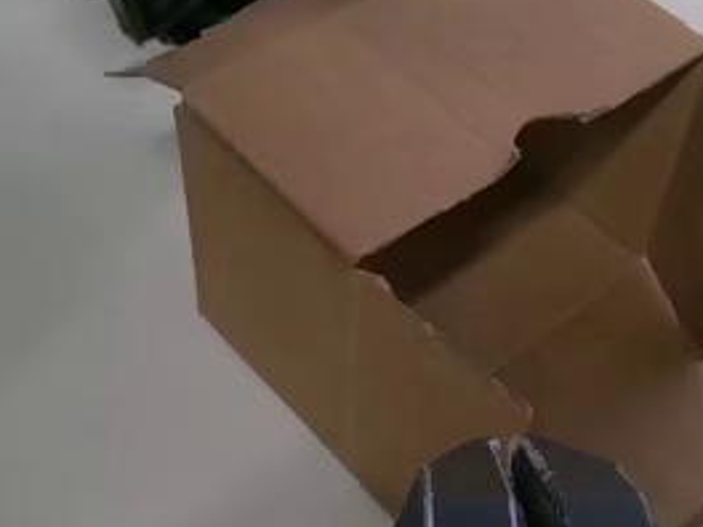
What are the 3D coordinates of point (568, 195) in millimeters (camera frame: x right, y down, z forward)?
(57, -17, 274)

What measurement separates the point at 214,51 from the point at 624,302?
0.111m

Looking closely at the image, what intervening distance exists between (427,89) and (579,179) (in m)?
0.068

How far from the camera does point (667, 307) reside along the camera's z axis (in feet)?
0.818

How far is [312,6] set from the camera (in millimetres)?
237

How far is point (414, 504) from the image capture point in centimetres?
7.9

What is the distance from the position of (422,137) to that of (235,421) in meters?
0.078

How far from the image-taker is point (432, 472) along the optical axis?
0.275 feet

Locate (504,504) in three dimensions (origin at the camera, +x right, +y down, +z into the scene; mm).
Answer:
(11, 18, 76)

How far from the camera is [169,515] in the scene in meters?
0.223

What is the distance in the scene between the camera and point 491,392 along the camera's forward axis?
6.66 inches

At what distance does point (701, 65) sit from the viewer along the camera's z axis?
8.74 inches

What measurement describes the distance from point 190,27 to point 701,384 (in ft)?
0.570

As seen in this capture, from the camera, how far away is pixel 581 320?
0.818ft

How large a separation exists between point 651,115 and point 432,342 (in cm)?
9.2

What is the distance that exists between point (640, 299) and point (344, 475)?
0.085 meters

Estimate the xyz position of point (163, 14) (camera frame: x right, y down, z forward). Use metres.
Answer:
(-0.051, -0.068, 0.307)

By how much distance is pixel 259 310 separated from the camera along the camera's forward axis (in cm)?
23.0
